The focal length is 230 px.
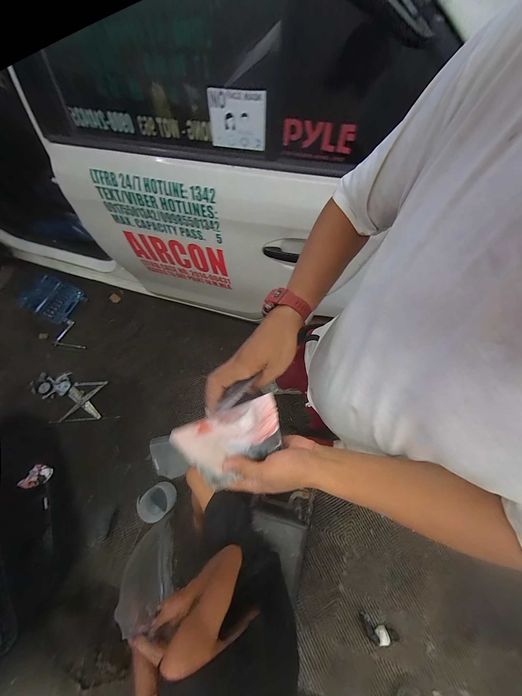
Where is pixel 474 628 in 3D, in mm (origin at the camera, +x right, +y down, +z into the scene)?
(1007, 1318, 1085)

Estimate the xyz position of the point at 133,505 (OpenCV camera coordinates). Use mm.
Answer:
(-729, 900, 1317)

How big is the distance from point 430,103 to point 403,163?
1.80 inches

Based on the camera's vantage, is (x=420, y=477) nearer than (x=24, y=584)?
Yes

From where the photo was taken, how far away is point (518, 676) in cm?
101.4

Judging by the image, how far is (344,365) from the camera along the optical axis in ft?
1.138

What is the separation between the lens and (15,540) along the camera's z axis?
1031 millimetres

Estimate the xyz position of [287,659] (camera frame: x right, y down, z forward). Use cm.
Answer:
(7.5, 88.4, 65.5)

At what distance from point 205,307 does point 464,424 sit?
4.011ft

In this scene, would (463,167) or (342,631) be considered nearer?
(463,167)

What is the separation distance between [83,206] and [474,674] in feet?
8.001

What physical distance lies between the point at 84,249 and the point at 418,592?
2.522 m

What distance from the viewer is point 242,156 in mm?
541

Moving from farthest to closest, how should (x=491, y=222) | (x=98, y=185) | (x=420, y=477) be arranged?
1. (x=98, y=185)
2. (x=420, y=477)
3. (x=491, y=222)

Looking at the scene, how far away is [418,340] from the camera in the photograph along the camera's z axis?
9.00 inches

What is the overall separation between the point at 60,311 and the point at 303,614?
2186mm

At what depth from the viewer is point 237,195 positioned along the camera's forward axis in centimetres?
58.7

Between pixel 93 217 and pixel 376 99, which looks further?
pixel 93 217

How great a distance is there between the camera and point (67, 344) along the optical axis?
1468 millimetres

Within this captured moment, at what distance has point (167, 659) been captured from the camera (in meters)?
0.491

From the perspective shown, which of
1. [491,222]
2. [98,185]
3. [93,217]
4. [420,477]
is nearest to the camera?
[491,222]

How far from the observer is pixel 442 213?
0.661 feet

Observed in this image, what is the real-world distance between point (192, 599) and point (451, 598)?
126.2cm
